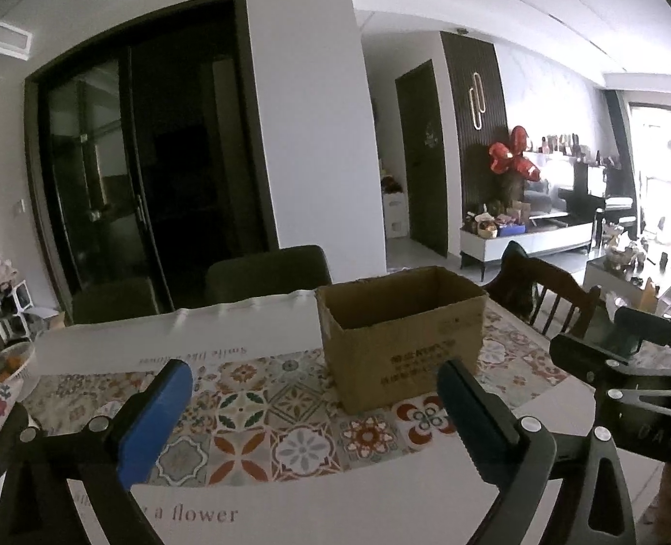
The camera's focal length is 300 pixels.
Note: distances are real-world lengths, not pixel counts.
est. distance point (190, 456) to point (503, 91)	343.4 centimeters.
camera depth of point (272, 306)	77.8 centimeters.
depth diff point (288, 154) - point (341, 303)	92.8 centimeters.
